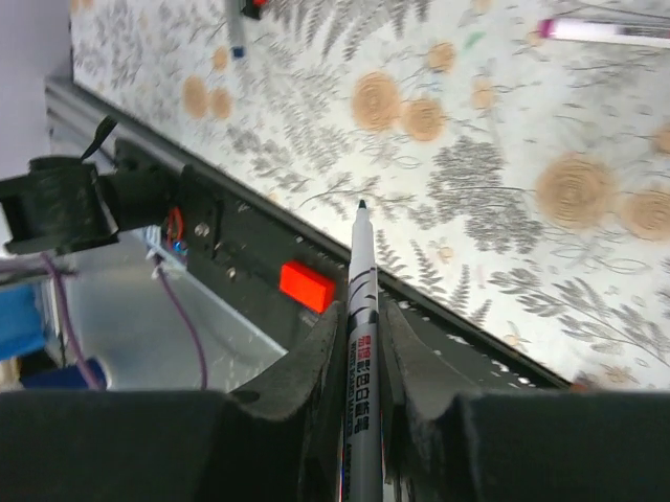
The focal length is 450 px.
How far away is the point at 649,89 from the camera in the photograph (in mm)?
213

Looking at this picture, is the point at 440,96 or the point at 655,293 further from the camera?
the point at 440,96

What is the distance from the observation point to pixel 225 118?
16.85 inches

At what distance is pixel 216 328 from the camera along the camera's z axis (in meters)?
0.528

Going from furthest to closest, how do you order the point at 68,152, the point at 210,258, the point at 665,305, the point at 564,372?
the point at 68,152 > the point at 210,258 > the point at 564,372 > the point at 665,305

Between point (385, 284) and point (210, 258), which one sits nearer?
point (385, 284)

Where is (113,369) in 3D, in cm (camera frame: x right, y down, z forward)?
(-36.8, 19.9, 77.5)

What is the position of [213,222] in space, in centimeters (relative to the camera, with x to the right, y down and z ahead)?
(-12.3, -2.9, 46.8)

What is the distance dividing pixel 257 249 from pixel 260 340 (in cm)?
10.1

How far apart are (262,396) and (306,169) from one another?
0.316m

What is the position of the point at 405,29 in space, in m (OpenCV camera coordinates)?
(0.046, -0.143, 0.290)

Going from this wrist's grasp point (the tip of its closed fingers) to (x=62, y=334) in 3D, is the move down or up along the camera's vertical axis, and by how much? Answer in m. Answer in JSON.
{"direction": "down", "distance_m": 0.142}

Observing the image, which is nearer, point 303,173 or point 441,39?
point 441,39

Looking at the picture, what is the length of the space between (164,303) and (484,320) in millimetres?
433

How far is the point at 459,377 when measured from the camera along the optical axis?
8.5 centimetres

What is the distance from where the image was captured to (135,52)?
0.499m

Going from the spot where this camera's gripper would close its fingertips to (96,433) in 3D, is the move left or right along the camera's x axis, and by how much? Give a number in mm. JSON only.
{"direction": "left", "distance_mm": 27}

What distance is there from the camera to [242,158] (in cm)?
42.7

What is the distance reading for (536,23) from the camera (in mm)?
239

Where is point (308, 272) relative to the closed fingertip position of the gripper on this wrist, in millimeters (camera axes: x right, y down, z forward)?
(-32, -1, 245)

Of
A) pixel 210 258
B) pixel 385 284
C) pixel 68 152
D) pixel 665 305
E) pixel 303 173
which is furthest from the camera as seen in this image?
pixel 68 152

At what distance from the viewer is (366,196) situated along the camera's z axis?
1.126 ft

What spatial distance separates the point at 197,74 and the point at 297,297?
234 millimetres

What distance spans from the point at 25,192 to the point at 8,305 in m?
0.664

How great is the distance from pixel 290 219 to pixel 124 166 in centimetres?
25.9

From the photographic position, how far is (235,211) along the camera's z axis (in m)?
0.450

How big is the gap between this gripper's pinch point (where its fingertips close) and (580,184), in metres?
0.169
